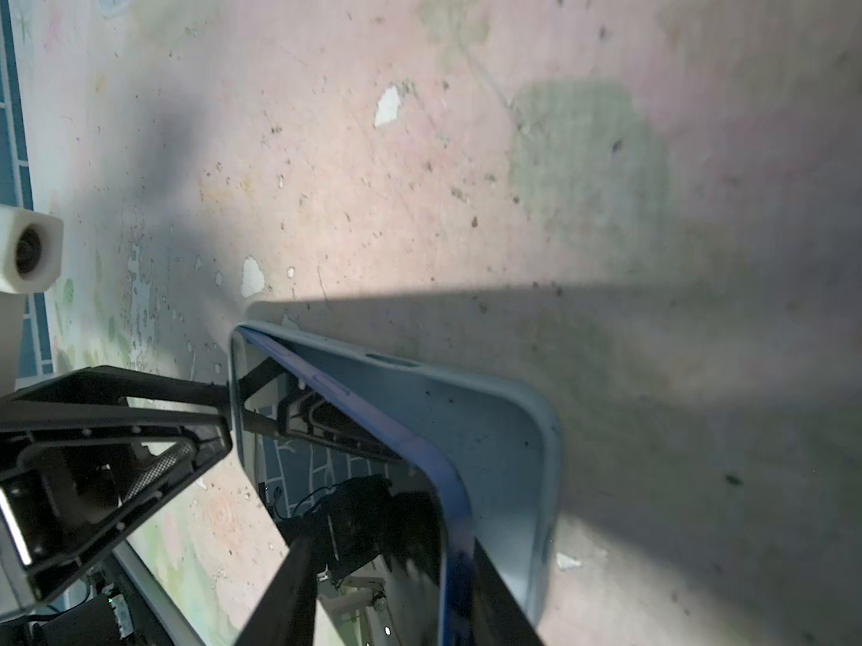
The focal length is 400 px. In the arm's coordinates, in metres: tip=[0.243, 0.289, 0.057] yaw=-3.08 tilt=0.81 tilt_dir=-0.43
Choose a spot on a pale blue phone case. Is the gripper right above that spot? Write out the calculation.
Pale blue phone case: pixel (494, 443)
Going straight down, the gripper lands at: (465, 489)
Error right in the picture ≈ 0.010 m
Error up in the picture ≈ 0.016 m
Picture right, in the arm's axes = (cos(yaw), sin(yaw)) = (cos(-3.08), sin(-3.08)) = (-0.998, -0.062)
Picture up, in the arm's axes = (-sin(yaw), cos(yaw)) = (0.062, -0.998)
Move = error right * picture right + error up * picture up = 0.010 * (-0.998, -0.062) + 0.016 * (0.062, -0.998) = (-0.009, -0.017) m
New position = tip + move = (0.243, 0.289) + (-0.009, -0.017) = (0.234, 0.272) m
Length of the move = sqrt((-0.009)^2 + (-0.017)^2) = 0.019 m
Lined up (within 0.02 m)? 0.019 < 0.02, so yes
